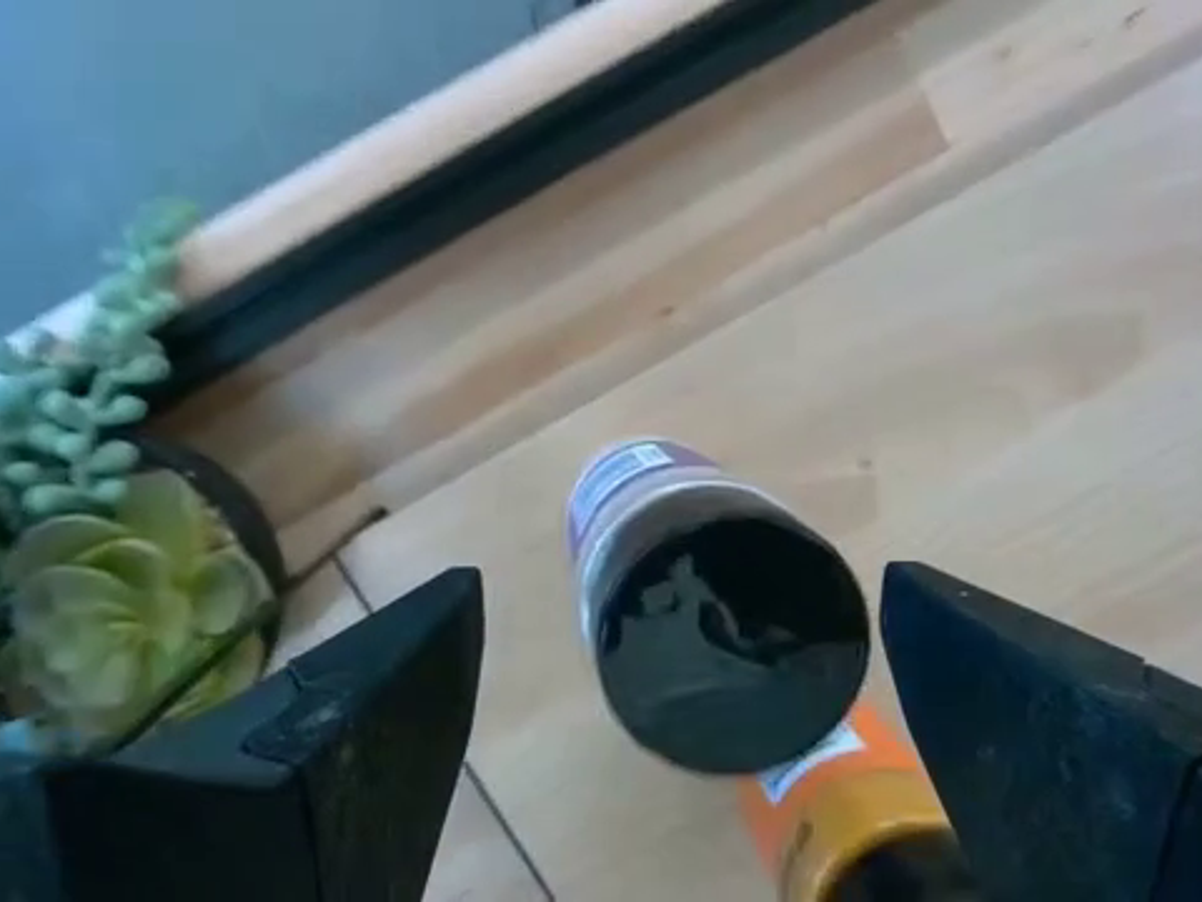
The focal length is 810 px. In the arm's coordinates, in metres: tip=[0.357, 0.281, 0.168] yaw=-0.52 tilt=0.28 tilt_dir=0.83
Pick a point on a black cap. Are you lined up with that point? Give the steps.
Black cap: pixel (727, 625)
Spot straight below the gripper: (660, 573)
Gap right in the image ≈ 0.009 m
Gap up in the image ≈ -0.008 m
Image right, in the arm's axes = (cos(yaw), sin(yaw)) = (cos(-0.52), sin(-0.52)) = (0.868, -0.497)
Image up, in the arm's axes = (-sin(yaw), cos(yaw)) = (0.497, 0.868)
Move = gap right × image right + gap up × image up = 0.009 × (0.868, -0.497) + (-0.008) × (0.497, 0.868) = (0.004, -0.011) m
Target = tip + move = (0.357, 0.281) + (0.004, -0.011) = (0.361, 0.270) m
Distance to move = √(0.004² + (-0.011)²) = 0.012 m
Lined up (within 0.02 m)? 0.012 < 0.02, so yes
